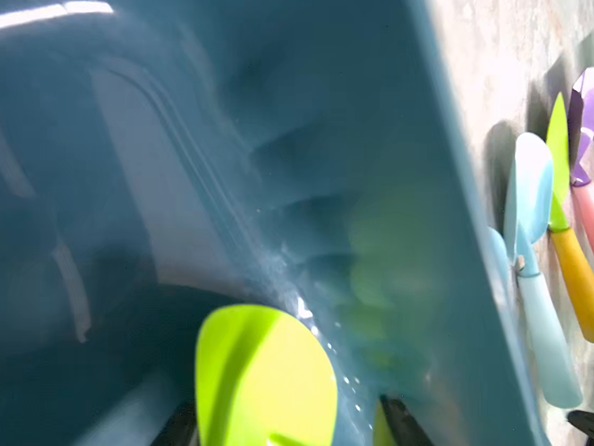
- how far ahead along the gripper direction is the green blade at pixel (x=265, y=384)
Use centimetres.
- 1.3 cm
